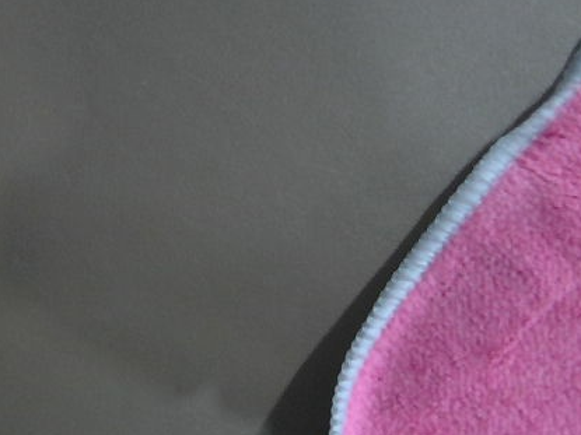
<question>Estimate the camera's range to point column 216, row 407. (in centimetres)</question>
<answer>~17.3 centimetres</answer>
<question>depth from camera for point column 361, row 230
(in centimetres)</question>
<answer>~16.7 centimetres</answer>
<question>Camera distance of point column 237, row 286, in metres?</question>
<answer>~0.169 metres</answer>
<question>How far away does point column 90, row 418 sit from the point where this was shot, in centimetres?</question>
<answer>~17.4 centimetres</answer>
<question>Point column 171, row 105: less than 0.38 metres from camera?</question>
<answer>yes</answer>
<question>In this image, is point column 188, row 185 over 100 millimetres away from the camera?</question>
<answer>yes</answer>
